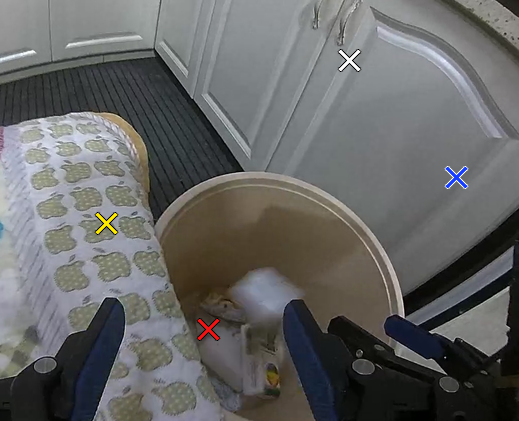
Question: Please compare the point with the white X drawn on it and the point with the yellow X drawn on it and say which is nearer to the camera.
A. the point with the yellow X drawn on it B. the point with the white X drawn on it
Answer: A

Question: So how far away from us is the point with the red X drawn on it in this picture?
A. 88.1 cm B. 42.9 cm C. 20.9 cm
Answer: B

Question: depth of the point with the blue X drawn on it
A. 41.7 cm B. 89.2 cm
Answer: A

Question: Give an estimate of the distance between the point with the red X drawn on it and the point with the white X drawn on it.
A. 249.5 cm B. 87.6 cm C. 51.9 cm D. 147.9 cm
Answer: C

